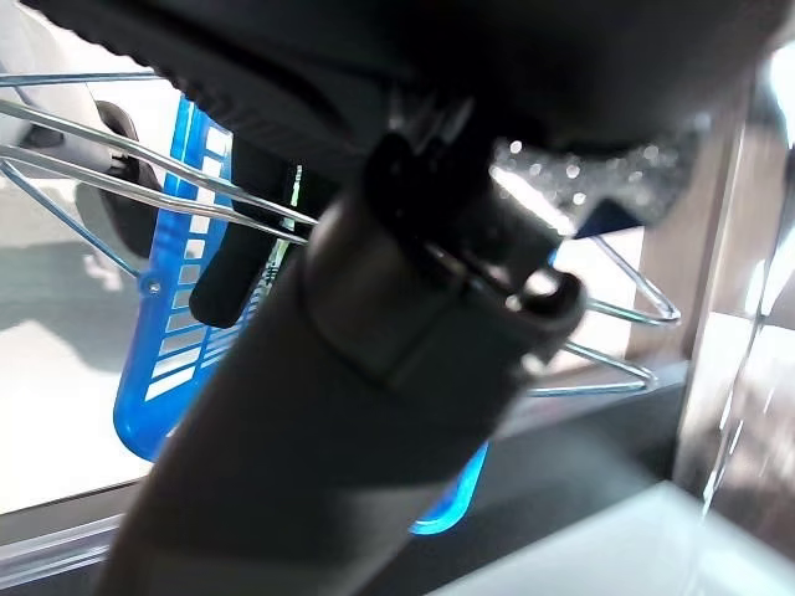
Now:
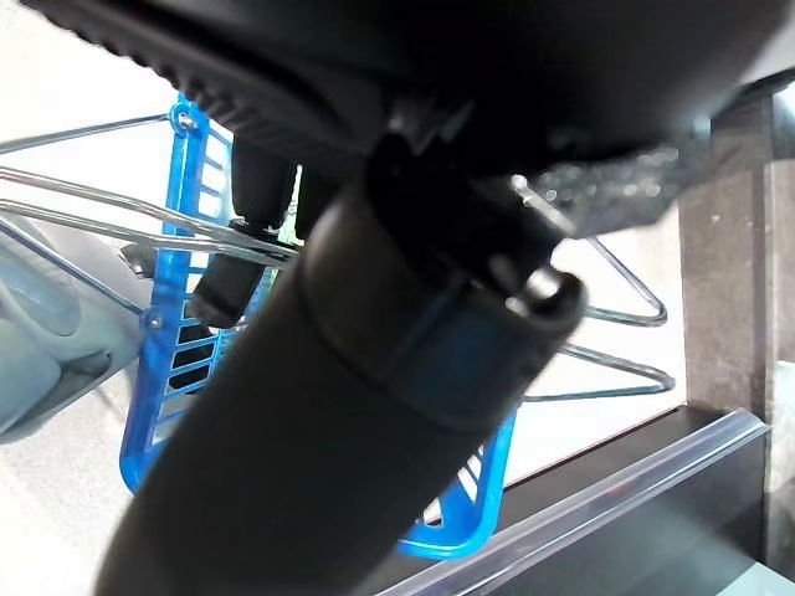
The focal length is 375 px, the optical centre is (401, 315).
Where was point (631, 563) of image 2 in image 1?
[543, 468]
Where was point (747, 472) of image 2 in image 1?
[663, 411]
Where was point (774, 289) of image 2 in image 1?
[720, 248]
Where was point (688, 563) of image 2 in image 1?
[596, 478]
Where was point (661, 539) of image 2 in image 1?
[573, 453]
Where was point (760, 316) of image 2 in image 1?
[703, 272]
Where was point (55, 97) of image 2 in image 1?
out of view
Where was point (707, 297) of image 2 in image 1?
[661, 252]
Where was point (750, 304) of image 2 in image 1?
[697, 261]
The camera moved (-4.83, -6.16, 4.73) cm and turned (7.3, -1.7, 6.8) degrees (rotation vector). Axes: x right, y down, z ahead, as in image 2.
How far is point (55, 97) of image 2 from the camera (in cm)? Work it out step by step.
Same point in image 1: out of view, so can't triangulate
Estimated depth ≈ 41.1 cm
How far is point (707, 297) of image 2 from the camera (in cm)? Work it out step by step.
Same point in image 1: (661, 252)
Lens distortion: small
Without the rotation = (661, 252) rotated by (-7.3, 1.7, -6.8) degrees = (666, 269)
Shift in x = 666 - 707 = -41 px
Pixels from centre = 666 - 401 = 265 px
Depth = (focal length · move right - pixels from centre · move ahead) / shift = (375 · (-4.83) - 265 · 4.73) / (-41) = (-1811.25 - 1253.45) / (-41) = -3064.7 / (-41) = 74.7 cm
